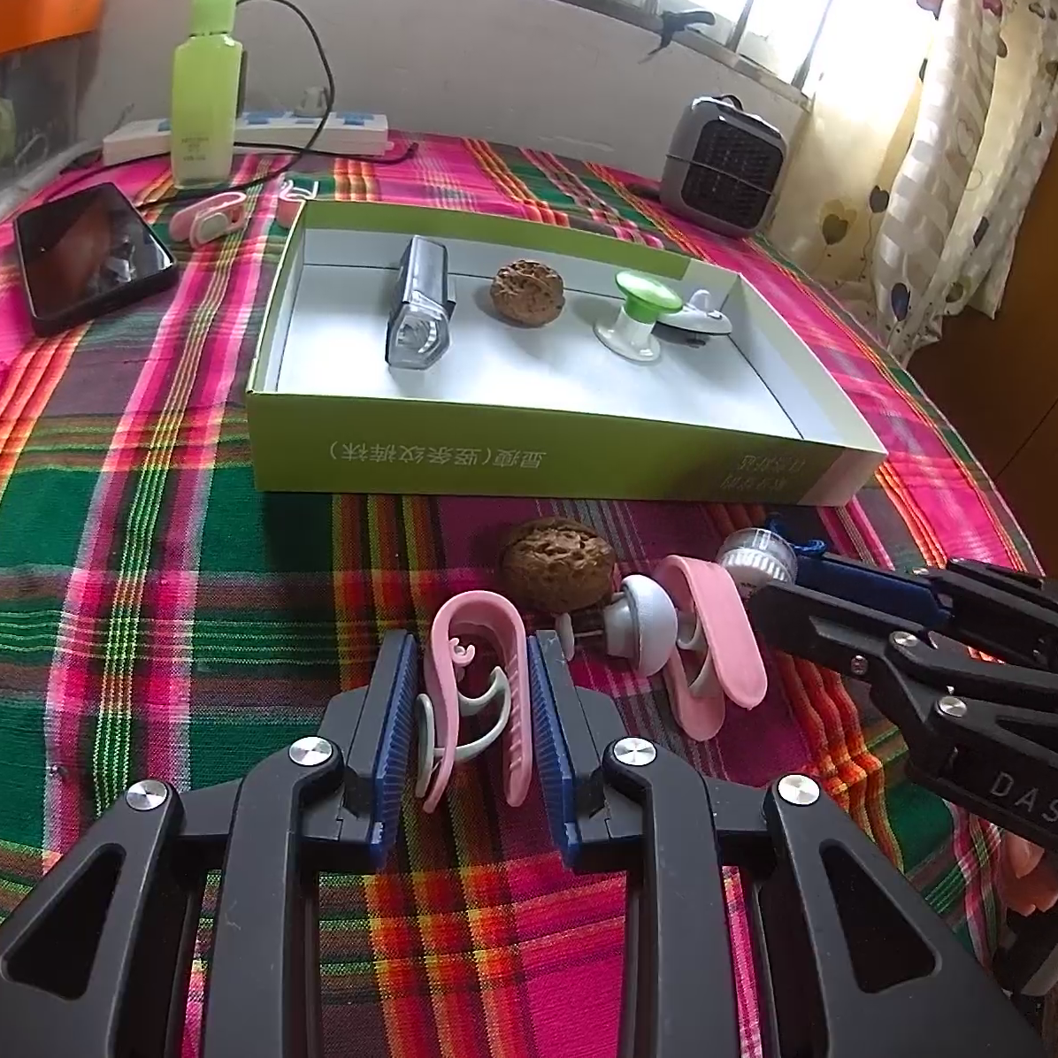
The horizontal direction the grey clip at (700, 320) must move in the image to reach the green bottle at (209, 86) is left.
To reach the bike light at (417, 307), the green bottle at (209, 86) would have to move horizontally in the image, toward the right.
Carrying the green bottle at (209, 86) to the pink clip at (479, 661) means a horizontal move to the right in the frame.
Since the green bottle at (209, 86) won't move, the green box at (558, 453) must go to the left in the image to meet it.
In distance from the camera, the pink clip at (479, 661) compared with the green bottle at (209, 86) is closer.
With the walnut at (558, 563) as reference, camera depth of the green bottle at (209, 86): farther.
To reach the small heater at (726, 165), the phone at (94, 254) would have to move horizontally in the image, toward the right.
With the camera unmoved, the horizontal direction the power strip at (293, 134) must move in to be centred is right.
